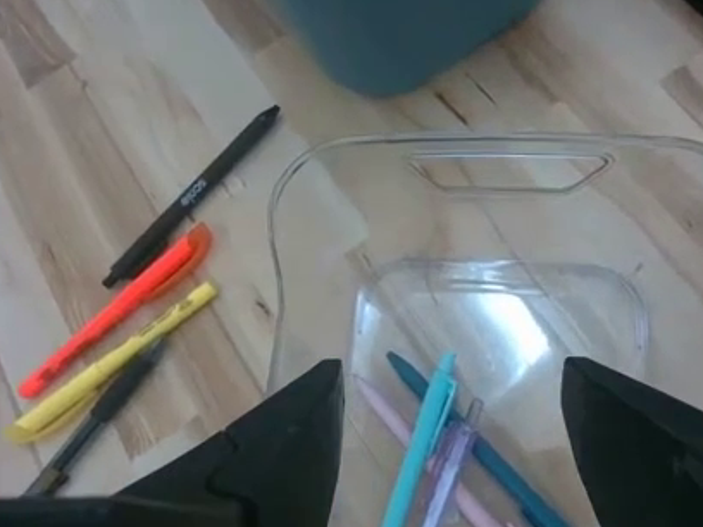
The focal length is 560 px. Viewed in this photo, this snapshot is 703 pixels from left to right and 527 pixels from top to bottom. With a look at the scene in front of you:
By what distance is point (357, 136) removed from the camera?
333mm

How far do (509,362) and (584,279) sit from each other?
2.29 inches

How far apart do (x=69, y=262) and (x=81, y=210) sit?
0.033m

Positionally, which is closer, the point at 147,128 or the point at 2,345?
the point at 2,345

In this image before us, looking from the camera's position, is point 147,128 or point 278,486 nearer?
point 278,486

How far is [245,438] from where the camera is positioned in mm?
72

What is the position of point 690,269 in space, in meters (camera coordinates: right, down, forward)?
(0.171, 0.003, 0.267)

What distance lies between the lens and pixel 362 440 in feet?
0.910

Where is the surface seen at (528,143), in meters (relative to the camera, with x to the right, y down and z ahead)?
(0.099, -0.067, 0.308)

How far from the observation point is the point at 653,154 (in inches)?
11.43

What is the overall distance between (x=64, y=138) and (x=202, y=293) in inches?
6.15

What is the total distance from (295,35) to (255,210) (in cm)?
12.2

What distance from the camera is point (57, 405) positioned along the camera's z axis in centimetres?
31.0

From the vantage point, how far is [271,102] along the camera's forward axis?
1.162 feet

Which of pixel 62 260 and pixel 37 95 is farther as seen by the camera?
pixel 37 95

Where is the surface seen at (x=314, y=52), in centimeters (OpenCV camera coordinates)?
(-2.0, -11.8, 31.9)

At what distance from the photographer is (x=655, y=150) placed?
29.0 centimetres

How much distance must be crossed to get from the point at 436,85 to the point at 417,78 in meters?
0.014

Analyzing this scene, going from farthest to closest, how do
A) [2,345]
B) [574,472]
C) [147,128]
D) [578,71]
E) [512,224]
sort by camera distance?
[147,128] > [2,345] > [578,71] > [512,224] > [574,472]

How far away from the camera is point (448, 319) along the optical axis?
287 mm

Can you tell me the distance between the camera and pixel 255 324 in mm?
310

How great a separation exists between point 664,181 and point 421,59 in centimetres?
14.6

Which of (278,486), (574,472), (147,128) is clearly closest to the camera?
(278,486)
